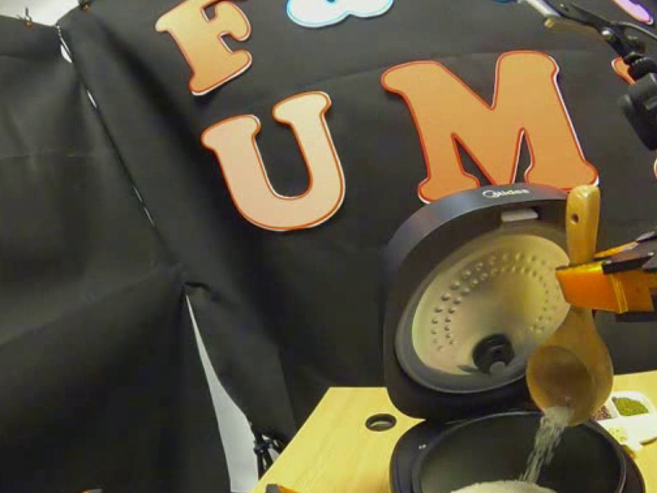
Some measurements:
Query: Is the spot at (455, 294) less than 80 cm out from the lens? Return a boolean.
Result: True
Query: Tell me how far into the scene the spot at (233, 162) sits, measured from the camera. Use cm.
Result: 95 cm
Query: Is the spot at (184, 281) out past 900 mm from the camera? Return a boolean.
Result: True
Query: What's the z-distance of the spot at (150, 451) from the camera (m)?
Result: 0.89 m
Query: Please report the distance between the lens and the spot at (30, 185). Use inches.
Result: 27 in
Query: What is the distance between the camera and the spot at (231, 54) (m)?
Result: 0.88 m
